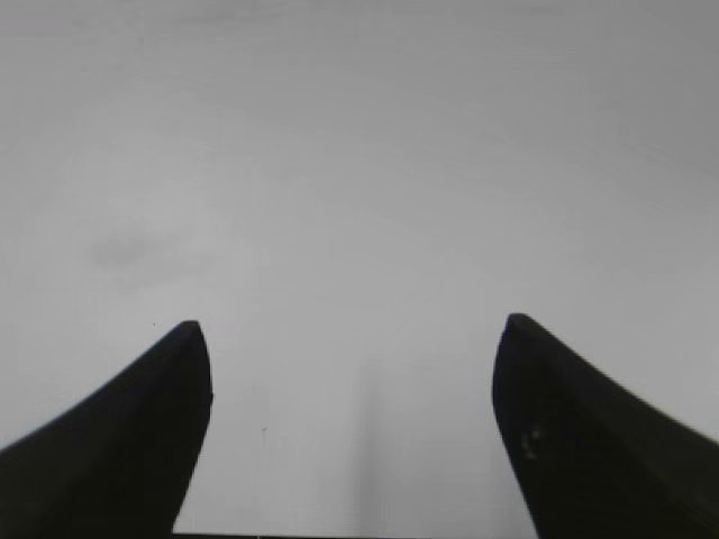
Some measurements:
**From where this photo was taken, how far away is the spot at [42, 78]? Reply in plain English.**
Depth: 309 millimetres.

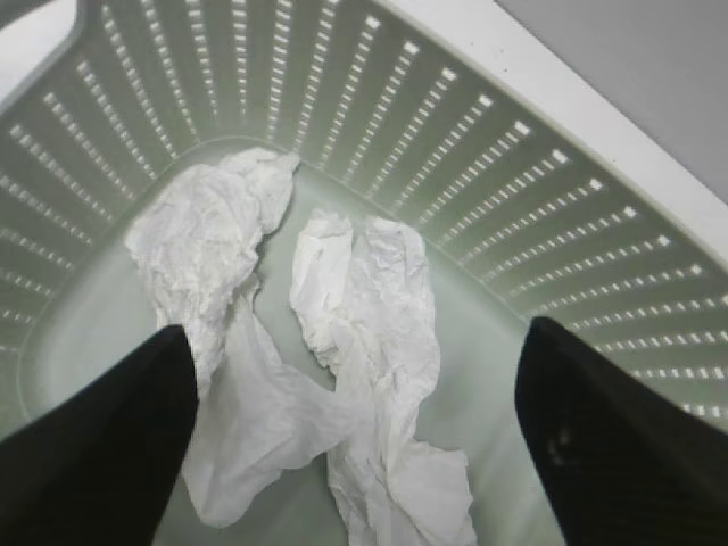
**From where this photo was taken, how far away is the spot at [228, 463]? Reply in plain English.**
Depth: 165 millimetres.

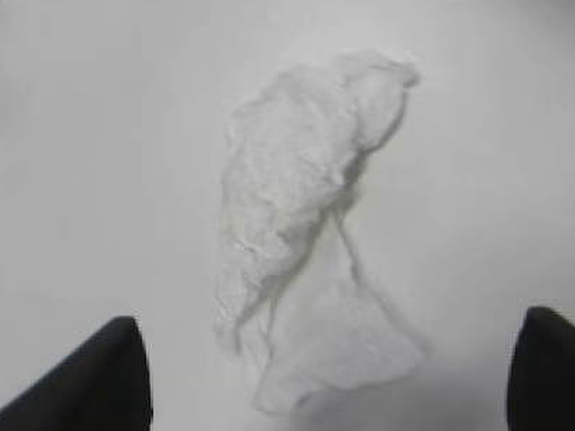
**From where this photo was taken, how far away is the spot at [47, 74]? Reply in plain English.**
Depth: 249 millimetres.

